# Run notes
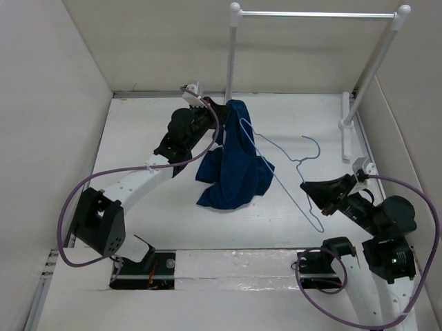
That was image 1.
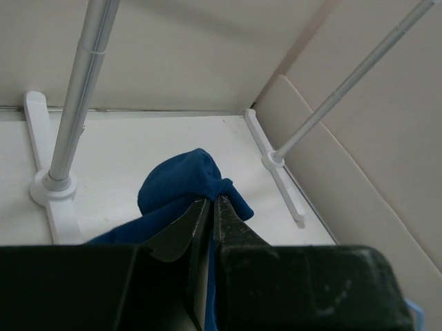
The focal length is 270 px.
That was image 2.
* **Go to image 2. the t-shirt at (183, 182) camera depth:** 0.155 m
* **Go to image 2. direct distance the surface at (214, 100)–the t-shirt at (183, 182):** 0.624 m
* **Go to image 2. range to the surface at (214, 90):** 0.710 m
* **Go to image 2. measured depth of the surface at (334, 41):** 0.687 m
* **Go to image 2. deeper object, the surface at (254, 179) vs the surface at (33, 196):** The surface at (254, 179)
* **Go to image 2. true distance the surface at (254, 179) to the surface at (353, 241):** 0.327 m
